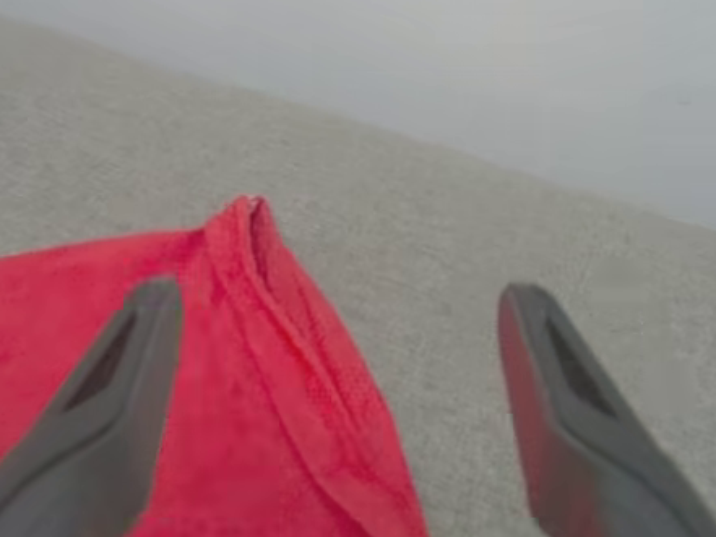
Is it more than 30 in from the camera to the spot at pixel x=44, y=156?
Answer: no
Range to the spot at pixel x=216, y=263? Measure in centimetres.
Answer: 28.2 cm
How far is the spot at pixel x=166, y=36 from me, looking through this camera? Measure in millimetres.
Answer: 605 mm
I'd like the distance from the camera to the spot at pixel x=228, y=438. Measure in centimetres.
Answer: 24.2 cm
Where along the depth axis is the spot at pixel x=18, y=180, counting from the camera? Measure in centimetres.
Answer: 32.8 cm
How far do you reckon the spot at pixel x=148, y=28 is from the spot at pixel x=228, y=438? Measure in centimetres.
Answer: 45.2 cm
